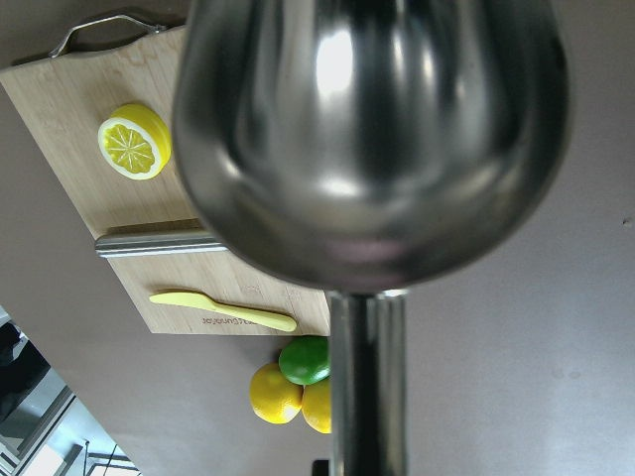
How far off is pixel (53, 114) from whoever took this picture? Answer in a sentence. Relative to the camera, pixel (53, 114) sits at a depth of 16.2in.
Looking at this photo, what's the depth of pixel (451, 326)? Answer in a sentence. The image puts pixel (451, 326) at a depth of 18.7in.
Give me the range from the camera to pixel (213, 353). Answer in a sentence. The depth of pixel (213, 353) is 23.5in.
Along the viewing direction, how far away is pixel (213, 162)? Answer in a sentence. The distance between the lens and pixel (213, 162) is 5.1in.
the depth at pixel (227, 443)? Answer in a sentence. The z-distance from the camera to pixel (227, 443) is 28.8in.
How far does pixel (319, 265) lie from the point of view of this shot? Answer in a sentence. The estimated depth of pixel (319, 265) from the camera is 4.8in.
